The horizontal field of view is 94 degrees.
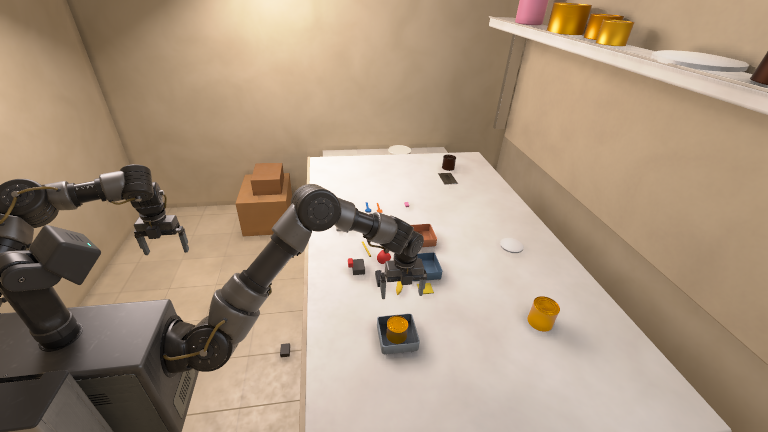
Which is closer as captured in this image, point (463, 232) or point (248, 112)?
point (463, 232)

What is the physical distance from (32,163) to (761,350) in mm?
3376

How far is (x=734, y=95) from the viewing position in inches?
41.55

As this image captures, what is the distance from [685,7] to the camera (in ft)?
4.623

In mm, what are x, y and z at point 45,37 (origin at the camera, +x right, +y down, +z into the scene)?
(-1996, -1052, 2137)

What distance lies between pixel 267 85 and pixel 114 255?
67.44 inches

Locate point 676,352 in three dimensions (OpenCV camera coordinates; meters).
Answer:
(1.451, 0.677, 1.798)

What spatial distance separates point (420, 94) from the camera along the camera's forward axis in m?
3.044

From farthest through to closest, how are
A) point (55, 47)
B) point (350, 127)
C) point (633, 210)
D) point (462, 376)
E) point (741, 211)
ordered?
point (350, 127) → point (55, 47) → point (633, 210) → point (741, 211) → point (462, 376)

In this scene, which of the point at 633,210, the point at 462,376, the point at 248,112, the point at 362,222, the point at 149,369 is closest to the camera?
the point at 149,369

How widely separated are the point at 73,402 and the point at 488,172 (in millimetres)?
2252

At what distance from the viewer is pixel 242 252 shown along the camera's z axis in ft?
9.128

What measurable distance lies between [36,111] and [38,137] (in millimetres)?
146

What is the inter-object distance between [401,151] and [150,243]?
6.859 ft

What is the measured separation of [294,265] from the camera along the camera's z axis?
105.63 inches

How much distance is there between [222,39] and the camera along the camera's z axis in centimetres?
259.5

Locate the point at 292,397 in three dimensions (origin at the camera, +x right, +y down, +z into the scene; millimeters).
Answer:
(-468, 929, 1855)

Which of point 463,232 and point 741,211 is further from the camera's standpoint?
point 463,232

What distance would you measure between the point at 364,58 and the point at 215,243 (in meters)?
1.862

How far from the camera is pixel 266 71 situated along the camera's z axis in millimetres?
2757

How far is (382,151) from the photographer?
10.540 feet

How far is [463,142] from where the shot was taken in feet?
11.016
